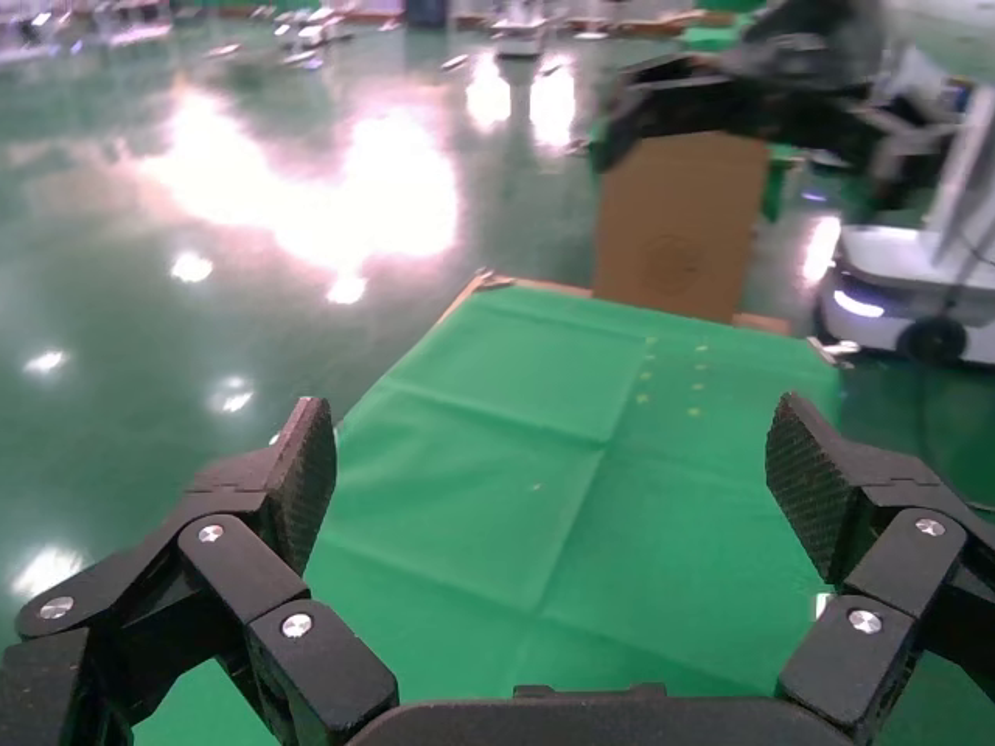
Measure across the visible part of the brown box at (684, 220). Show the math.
Real size ≈ 41.0 cm
Endpoints: (598, 203), (752, 235)
Apparent size = √((752 - 598)² + (235 - 203)²) = 157 px
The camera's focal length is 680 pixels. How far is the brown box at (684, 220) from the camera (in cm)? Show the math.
Depth = focal length × real size / apparent size = 680 × 41.0 / 157 = 177.6 cm
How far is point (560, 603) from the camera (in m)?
0.659
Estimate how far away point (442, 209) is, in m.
3.528
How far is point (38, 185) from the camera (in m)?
3.491
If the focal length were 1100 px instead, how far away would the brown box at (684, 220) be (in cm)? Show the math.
Depth = focal length × real size / apparent size = 1100 × 41.0 / 157 = 287.3 cm
